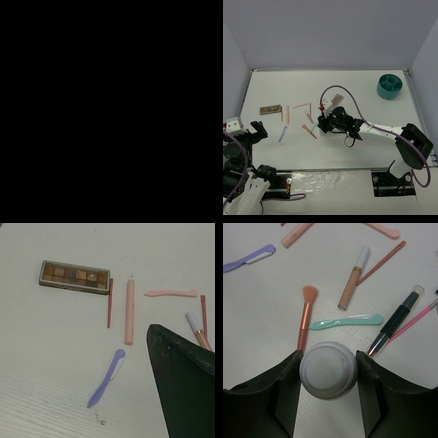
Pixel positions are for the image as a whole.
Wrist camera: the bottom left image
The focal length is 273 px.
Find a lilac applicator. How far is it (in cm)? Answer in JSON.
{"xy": [108, 377], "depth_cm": 41.5}
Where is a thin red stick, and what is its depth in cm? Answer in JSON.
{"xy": [110, 301], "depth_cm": 48.9}
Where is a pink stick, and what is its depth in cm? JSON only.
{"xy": [129, 310], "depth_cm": 48.2}
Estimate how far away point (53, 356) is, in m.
0.425
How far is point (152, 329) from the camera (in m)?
0.144
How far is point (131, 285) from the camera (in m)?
0.515
